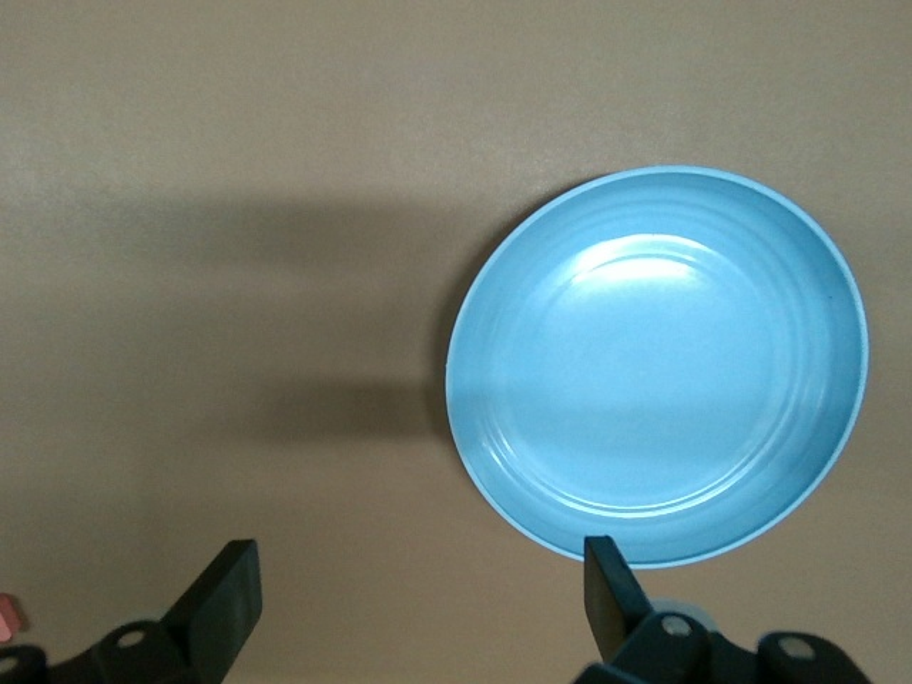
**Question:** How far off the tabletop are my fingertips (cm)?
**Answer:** 12.5

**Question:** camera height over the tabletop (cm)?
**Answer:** 27.1

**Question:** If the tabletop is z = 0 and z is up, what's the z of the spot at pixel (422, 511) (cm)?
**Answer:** 0.0

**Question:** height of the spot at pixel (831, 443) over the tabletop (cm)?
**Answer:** 2.4

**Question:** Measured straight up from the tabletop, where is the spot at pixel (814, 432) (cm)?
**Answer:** 1.8

